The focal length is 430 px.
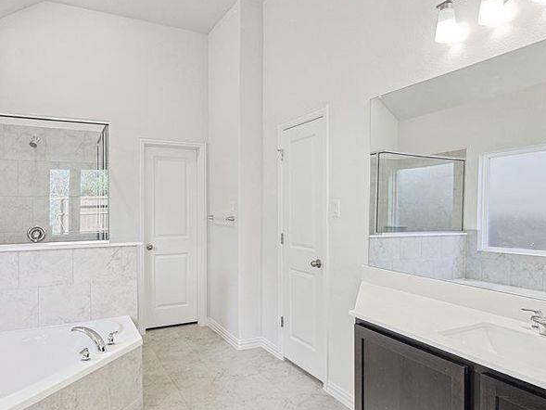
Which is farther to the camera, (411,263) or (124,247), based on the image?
(124,247)

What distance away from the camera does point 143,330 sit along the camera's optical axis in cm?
446

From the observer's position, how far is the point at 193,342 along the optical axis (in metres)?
4.14

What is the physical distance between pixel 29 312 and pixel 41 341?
259 mm

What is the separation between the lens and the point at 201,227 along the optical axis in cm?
477

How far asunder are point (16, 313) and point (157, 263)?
1.76 m

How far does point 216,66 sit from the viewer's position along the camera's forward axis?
4.57 meters

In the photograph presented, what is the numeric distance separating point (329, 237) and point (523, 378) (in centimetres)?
179

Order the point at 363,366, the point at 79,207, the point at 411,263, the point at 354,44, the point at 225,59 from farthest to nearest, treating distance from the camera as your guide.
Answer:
the point at 225,59
the point at 79,207
the point at 354,44
the point at 411,263
the point at 363,366

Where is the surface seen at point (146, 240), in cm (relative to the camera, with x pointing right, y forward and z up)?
(-134, 451, -38)

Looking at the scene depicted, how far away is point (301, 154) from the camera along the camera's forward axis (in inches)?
133

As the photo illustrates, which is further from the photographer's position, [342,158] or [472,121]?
[342,158]

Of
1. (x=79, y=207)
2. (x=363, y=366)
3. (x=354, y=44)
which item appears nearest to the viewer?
(x=363, y=366)

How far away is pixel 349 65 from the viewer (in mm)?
2796

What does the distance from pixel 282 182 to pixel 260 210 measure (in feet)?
1.71

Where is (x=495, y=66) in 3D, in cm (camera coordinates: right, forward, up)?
(97, 188, 61)

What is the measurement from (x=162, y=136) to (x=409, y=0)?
3.00 metres

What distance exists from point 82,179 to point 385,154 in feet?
7.60

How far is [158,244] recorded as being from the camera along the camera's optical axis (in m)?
4.58

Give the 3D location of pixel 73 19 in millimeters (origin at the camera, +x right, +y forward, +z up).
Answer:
(-1972, 4206, 1839)

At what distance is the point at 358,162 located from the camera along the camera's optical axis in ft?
8.87

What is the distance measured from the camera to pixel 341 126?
2.88 m

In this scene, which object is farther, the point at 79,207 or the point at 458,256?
the point at 79,207
